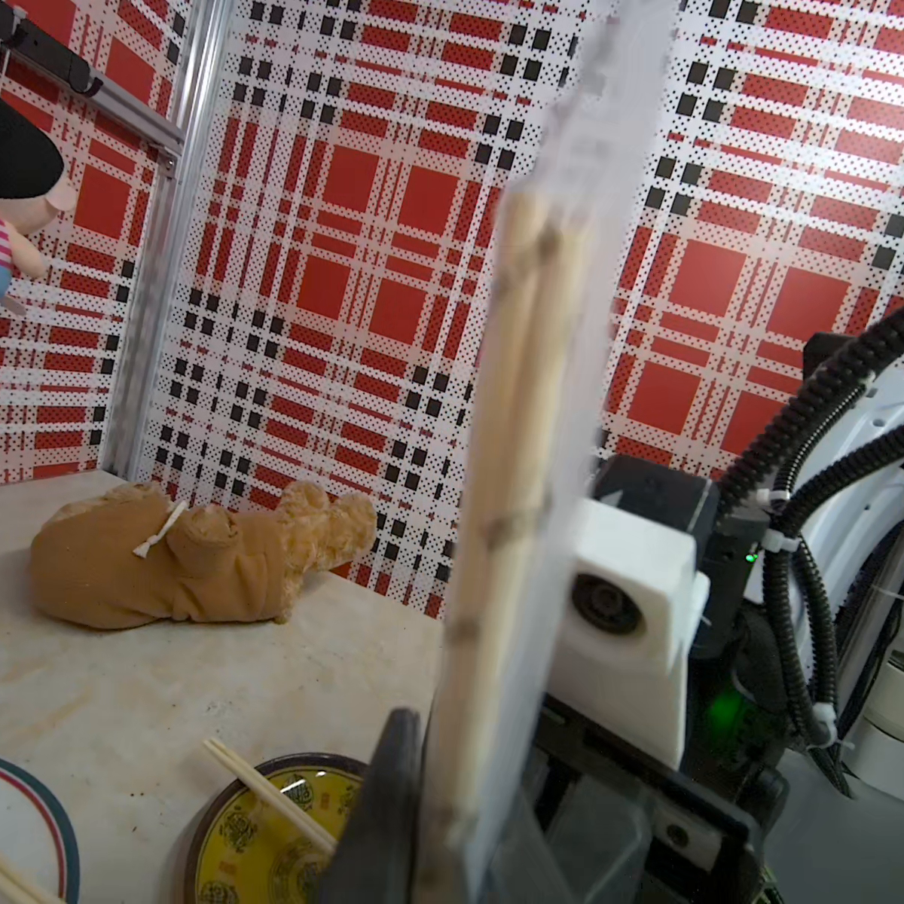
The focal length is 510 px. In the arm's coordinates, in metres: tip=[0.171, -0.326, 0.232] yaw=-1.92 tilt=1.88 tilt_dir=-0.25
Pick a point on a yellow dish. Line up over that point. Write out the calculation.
Yellow dish: at (254, 861)
Where the gripper would land: below the picture
Error right in the picture ≈ -0.040 m
Error up in the picture ≈ 0.171 m
Picture right, in the arm's axes = (cos(yaw), sin(yaw)) = (cos(-1.92), sin(-1.92)) = (-0.342, -0.940)
Picture up, in the arm's axes = (-sin(yaw), cos(yaw)) = (0.940, -0.342)
Move = error right × picture right + error up × picture up = -0.040 × (-0.342, -0.940) + 0.171 × (0.940, -0.342) = (0.174, -0.021) m
Target = tip + move = (0.171, -0.326) + (0.174, -0.021) = (0.345, -0.347) m
Distance to move = √(0.174² + (-0.021)²) = 0.175 m
Lined up before moving (within 0.02 m)? 0.175 ≥ 0.02, so no
